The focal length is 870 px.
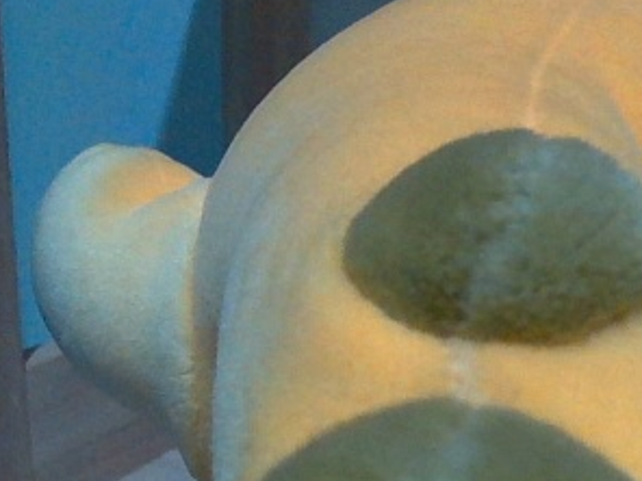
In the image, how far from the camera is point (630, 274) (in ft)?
0.196

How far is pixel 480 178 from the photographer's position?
59 millimetres

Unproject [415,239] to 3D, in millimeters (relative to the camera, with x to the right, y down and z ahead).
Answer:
(7, 0, 60)

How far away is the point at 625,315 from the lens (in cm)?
6.1

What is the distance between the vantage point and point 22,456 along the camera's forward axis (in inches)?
14.31

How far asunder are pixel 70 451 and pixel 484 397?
0.364 m

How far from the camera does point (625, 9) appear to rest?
0.111 meters

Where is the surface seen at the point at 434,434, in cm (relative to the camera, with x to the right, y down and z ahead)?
(0.8, 1.3, 5.7)

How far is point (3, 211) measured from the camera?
343 millimetres

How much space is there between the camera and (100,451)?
15.89 inches

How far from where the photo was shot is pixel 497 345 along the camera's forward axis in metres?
0.058

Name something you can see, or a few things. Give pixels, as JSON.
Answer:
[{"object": "yellow-orange plush animal", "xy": [591, 412]}]
